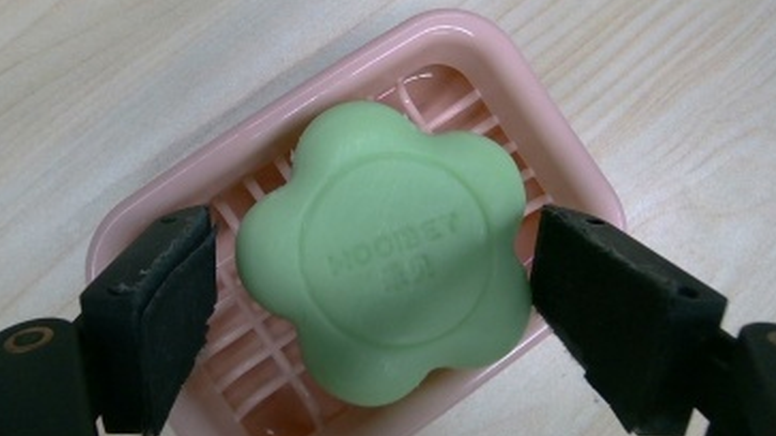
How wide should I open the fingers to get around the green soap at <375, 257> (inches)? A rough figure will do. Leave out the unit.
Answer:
2
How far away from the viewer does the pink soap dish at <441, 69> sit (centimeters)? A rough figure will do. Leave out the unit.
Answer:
14
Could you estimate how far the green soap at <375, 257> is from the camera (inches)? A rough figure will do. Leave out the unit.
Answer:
4
